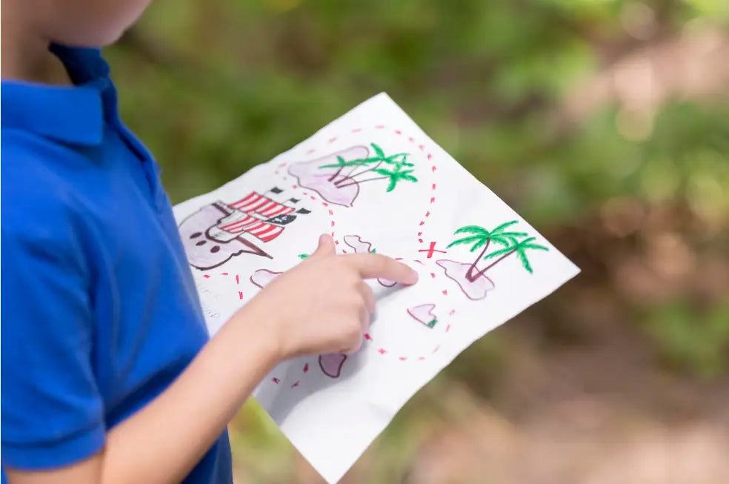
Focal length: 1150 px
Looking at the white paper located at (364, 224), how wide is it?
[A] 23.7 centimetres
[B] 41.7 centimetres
A
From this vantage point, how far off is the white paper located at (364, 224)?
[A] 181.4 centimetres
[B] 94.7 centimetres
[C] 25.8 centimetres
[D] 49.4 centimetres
B
